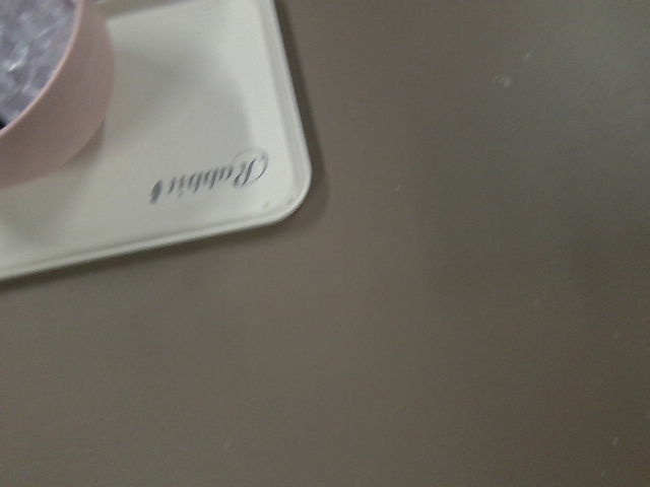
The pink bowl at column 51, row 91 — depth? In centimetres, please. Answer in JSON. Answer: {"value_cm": 25.2}
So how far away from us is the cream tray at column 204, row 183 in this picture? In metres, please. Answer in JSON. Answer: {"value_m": 0.329}
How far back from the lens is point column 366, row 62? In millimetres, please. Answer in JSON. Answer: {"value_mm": 360}
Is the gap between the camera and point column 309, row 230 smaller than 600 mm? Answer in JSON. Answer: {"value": true}
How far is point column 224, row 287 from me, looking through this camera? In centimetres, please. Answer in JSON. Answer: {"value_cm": 32.4}
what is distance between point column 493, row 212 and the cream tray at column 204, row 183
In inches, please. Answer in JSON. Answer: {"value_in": 7.8}
